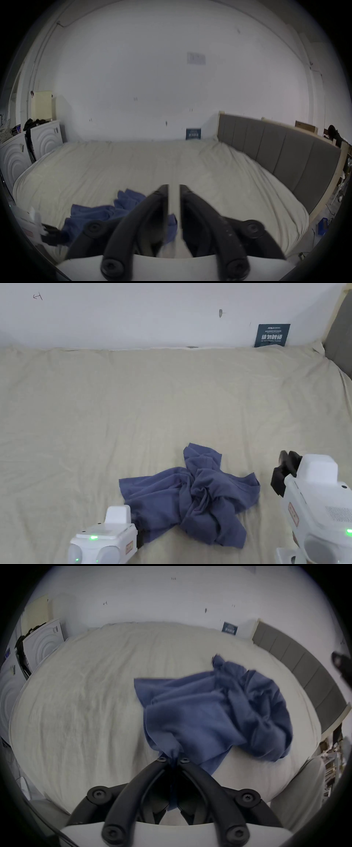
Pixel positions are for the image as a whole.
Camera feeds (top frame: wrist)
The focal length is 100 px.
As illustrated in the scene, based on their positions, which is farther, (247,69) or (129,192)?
(247,69)

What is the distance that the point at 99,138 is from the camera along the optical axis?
1081 mm

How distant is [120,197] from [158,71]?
3.786 ft

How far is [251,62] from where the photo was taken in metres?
0.96

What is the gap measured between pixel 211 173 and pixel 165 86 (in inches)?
37.42

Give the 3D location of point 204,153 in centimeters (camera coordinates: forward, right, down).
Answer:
(76.0, 21.2, 9.0)

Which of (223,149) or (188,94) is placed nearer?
(223,149)

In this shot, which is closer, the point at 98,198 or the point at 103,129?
the point at 98,198

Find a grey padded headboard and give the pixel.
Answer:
(276,148)

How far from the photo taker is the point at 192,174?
51.3 cm

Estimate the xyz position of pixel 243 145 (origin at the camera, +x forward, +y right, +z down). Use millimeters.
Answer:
(647, 485, 36)

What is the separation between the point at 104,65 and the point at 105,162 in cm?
116.3

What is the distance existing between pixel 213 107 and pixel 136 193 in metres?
1.13

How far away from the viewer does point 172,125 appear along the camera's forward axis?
114.0 cm

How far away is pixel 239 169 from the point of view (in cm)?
50.2

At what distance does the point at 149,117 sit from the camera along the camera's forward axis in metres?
1.09

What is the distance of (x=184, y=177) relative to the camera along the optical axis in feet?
1.61

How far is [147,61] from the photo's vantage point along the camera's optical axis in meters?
0.90
